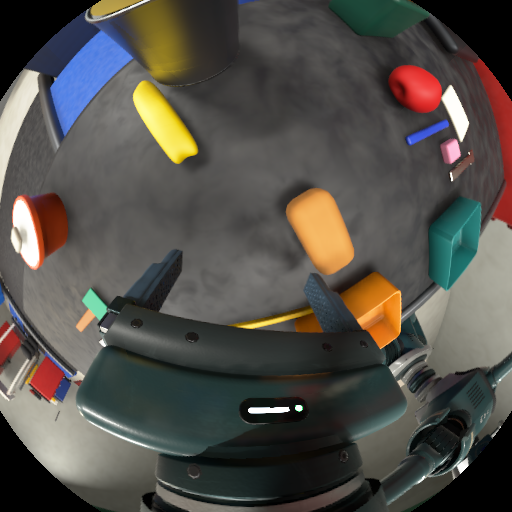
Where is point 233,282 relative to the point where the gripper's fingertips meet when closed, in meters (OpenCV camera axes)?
(-0.016, 0.014, 0.036)

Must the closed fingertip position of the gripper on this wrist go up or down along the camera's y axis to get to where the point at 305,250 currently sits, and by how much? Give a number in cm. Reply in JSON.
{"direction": "up", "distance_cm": 1.9}

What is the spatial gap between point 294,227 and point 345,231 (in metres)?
0.044

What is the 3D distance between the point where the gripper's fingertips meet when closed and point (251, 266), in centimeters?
3.0

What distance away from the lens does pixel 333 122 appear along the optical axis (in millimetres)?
126

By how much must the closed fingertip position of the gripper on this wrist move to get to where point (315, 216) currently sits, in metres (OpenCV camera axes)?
(0.053, -0.044, -0.024)

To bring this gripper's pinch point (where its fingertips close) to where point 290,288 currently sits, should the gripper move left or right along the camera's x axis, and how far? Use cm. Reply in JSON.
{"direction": "right", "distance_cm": 4.6}

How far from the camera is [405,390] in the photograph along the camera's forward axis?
337.3cm

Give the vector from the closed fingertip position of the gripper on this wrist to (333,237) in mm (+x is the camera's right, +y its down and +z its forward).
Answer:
(71, -29, -16)

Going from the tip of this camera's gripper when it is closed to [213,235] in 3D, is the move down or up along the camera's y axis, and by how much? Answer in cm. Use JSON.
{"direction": "up", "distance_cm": 3.3}

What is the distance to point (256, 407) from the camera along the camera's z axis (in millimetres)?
35

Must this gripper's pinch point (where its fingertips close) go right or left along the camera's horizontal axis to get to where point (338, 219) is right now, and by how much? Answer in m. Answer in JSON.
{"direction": "right", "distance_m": 0.074}

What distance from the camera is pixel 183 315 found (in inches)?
8.01

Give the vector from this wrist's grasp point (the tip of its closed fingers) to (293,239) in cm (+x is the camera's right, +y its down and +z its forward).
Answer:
(4.4, -3.0, 2.0)

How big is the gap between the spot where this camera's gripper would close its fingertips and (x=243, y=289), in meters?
0.046

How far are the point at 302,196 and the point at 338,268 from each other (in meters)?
0.071

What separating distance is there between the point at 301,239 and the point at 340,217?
0.038m

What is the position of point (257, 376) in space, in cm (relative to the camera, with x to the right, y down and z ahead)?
(0.0, 3.6, 4.6)

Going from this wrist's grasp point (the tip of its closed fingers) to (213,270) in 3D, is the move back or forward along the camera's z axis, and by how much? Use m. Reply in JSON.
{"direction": "forward", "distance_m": 0.028}

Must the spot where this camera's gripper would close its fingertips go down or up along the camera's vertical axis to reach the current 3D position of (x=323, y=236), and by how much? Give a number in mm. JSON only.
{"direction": "up", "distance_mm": 29}
